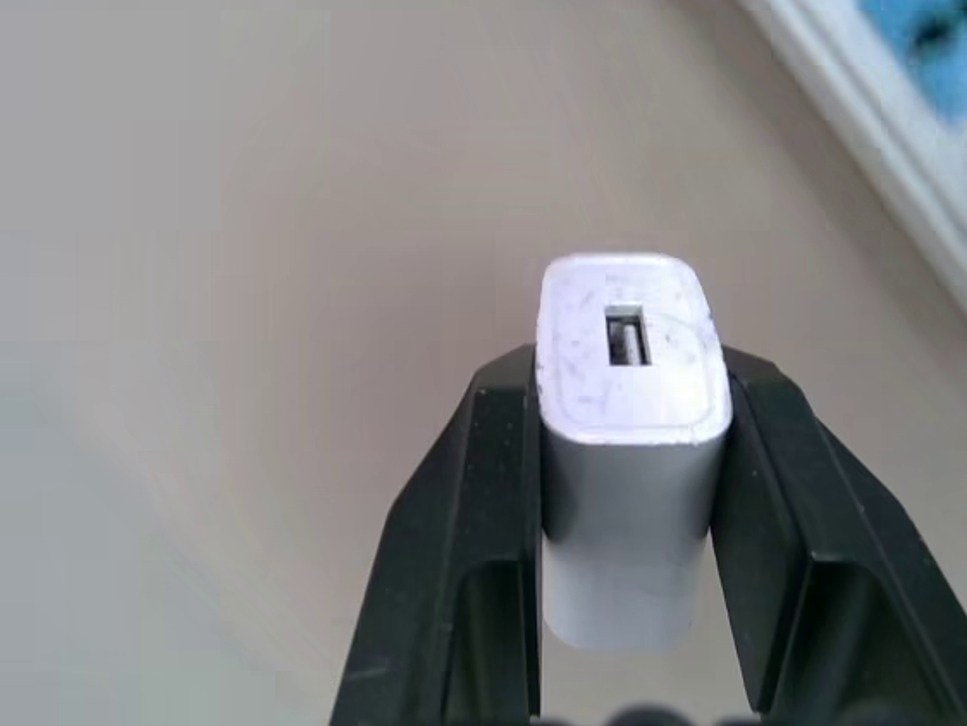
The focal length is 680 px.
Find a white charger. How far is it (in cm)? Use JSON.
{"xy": [632, 382], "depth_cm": 8.0}
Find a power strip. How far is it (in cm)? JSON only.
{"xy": [935, 24], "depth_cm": 12.4}
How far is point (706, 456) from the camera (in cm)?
7.7
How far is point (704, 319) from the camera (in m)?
0.087
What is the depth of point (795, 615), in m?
0.065
